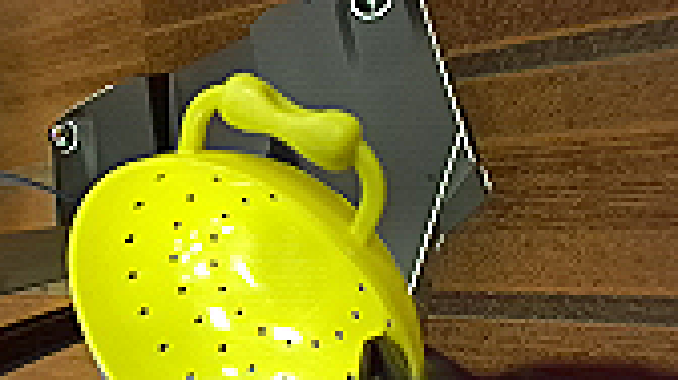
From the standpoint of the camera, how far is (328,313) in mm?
143

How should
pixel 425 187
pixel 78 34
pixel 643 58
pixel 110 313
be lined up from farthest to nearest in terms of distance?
1. pixel 78 34
2. pixel 643 58
3. pixel 425 187
4. pixel 110 313

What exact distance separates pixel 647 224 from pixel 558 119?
8.82 inches

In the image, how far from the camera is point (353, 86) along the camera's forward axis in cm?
44.3

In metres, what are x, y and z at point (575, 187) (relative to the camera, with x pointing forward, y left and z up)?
(0.631, -0.411, 0.003)

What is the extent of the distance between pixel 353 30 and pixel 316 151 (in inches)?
14.80

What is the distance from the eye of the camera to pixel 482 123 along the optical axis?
2.195 feet

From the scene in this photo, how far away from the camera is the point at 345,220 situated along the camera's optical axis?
138 millimetres

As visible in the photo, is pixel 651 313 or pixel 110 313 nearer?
pixel 110 313

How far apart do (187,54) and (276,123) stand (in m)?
0.865

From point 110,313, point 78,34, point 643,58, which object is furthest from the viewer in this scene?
point 78,34

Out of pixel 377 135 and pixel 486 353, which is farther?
pixel 486 353

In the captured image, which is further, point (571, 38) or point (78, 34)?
point (78, 34)

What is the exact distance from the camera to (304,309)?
0.146 metres

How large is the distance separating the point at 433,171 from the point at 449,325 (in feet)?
1.365

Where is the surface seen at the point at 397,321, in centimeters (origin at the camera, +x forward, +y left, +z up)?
(12.0, -2.0, -4.3)

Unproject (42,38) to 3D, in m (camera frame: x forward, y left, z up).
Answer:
(1.010, 0.821, 0.421)

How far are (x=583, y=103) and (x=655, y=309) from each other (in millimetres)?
363

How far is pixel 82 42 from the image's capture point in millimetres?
965

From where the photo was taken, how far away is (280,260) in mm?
147

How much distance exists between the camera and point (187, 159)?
0.438 ft

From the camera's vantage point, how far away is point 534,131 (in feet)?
2.120

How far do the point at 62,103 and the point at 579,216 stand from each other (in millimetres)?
1250
